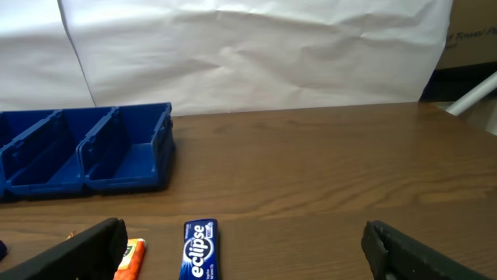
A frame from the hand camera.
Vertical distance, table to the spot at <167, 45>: 16.3 cm
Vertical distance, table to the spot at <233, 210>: 0.0 cm
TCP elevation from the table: 17.1 cm
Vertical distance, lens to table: 24.7 cm
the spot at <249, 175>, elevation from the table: 0.0 cm
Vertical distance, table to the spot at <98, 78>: 10.2 cm
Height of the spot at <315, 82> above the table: 6.6 cm
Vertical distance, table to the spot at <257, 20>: 20.4 cm
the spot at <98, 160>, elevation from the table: 4.7 cm
